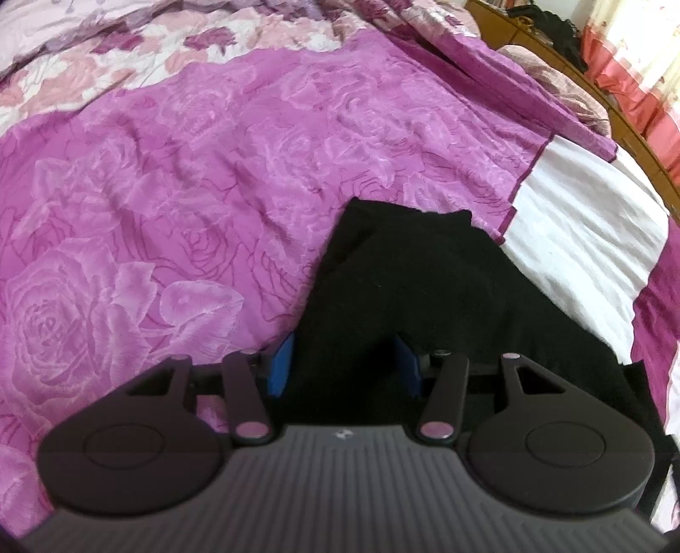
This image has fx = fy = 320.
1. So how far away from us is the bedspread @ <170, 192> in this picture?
~195mm
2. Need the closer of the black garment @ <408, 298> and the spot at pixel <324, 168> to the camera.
the black garment @ <408, 298>
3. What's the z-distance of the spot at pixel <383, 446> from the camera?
~55mm
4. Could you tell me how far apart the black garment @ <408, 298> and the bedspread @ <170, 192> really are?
~177mm
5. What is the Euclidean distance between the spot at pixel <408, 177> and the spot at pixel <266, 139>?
~148mm
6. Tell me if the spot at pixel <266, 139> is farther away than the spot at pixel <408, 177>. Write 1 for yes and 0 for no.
0
